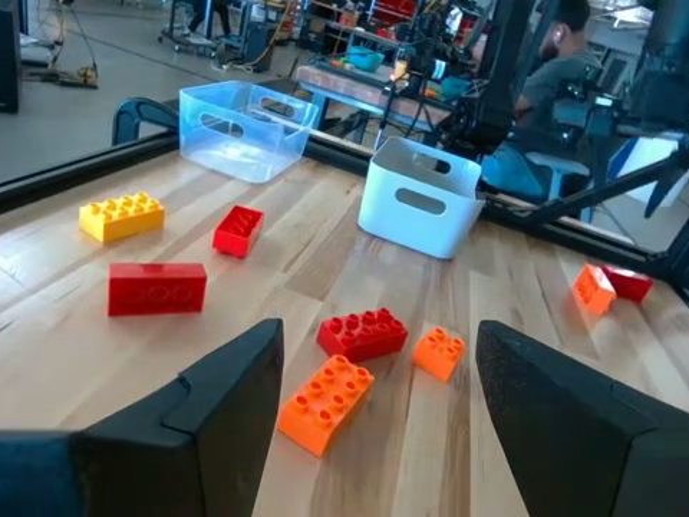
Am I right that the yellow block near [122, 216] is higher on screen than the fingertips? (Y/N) Y
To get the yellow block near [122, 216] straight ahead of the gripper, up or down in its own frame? down
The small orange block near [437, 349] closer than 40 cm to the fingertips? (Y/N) Y
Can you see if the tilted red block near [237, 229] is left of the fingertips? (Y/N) Y
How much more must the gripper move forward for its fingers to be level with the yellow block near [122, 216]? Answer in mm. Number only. 288
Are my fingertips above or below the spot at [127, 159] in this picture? below
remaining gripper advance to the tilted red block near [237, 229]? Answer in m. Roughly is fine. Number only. 0.32
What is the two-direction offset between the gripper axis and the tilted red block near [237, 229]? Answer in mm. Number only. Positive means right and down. -112, 61
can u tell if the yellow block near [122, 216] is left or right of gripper left
